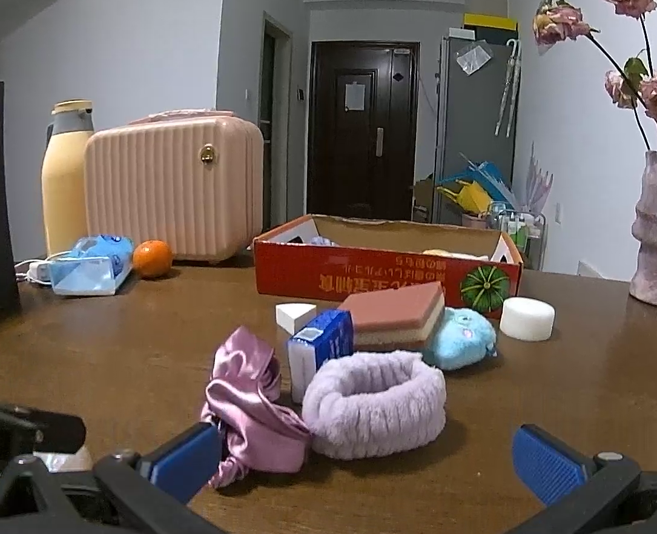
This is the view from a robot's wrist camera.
Give the 3D distance separating pixel (377,165) and pixel (368,260). Report lengths in metres. Tell me briefly. approx 4.493 meters
From where the camera sits, does pixel (377,165) lie nearer than pixel (212,202)? True or false? false
Find which of pixel (373,186) and pixel (505,305) lies farther from the camera. Answer in a sentence. My answer is pixel (373,186).
